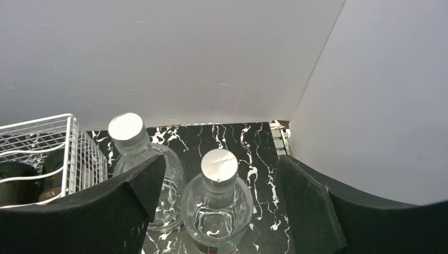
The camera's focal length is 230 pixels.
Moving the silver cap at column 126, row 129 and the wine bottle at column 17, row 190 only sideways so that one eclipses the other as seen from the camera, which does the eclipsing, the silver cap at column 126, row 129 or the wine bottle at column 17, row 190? the silver cap
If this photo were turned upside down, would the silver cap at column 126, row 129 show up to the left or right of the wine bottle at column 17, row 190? left
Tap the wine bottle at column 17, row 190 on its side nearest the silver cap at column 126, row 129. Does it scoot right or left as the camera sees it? left
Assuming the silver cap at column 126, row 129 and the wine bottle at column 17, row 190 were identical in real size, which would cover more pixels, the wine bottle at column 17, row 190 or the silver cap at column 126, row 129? the silver cap
